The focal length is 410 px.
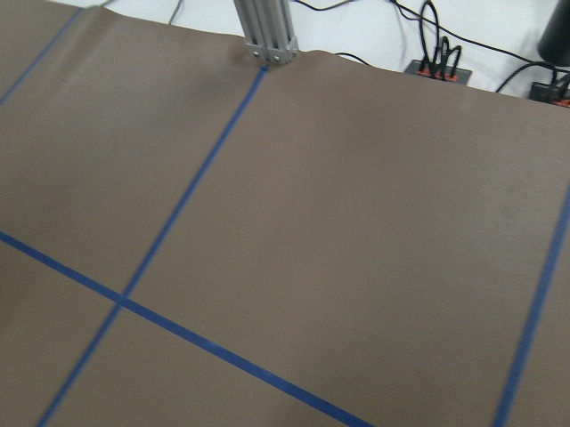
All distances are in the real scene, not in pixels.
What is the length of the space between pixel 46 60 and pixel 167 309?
1.531ft

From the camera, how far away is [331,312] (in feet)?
1.345

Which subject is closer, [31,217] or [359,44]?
[31,217]

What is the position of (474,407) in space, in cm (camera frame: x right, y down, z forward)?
(16.4, 17.1, 35.7)

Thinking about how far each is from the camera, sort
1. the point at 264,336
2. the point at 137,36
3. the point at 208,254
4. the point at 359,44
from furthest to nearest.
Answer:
the point at 359,44 > the point at 137,36 > the point at 208,254 > the point at 264,336

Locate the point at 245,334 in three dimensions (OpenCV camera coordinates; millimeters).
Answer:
(-40, 124, 415)

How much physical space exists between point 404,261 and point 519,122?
0.212 metres

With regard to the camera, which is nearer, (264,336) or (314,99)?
(264,336)

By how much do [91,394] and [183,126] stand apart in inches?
12.90

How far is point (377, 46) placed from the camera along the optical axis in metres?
0.673

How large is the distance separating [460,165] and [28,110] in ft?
1.947

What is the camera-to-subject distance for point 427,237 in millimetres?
425

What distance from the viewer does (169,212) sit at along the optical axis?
19.22 inches

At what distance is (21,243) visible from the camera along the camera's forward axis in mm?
505

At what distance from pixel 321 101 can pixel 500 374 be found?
0.354m

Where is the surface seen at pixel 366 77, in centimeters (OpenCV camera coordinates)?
(10.3, -17.1, 52.1)

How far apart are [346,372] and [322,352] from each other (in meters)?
0.028

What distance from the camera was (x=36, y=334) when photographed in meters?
0.452

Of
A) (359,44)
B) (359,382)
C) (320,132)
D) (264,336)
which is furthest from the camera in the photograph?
(359,44)

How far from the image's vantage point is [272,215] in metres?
0.464

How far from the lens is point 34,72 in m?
0.632

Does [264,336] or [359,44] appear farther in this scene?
[359,44]

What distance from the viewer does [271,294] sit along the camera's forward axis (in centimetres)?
42.7
